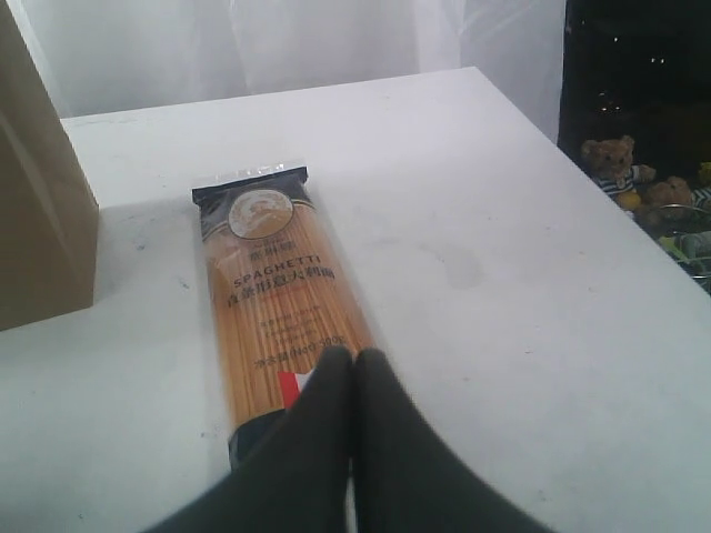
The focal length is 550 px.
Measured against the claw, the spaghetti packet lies left.
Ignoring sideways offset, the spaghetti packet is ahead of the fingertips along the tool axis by 200 mm.
